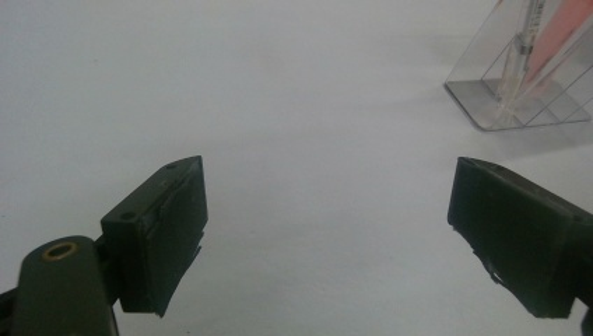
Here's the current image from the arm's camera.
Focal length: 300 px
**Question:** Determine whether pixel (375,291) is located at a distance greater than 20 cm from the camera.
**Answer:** no

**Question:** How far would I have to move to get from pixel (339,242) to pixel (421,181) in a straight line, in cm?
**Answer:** about 7.3 cm

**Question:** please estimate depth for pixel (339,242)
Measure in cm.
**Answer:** about 15.9 cm

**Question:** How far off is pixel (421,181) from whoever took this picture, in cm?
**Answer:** about 19.3 cm

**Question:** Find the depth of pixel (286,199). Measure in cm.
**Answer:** about 17.0 cm

